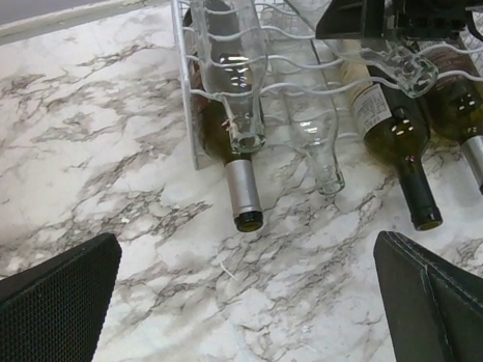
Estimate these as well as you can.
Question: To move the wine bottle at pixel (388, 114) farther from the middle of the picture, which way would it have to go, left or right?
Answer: right

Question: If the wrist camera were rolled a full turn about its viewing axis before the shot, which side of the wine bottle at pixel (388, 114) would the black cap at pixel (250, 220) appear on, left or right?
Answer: left

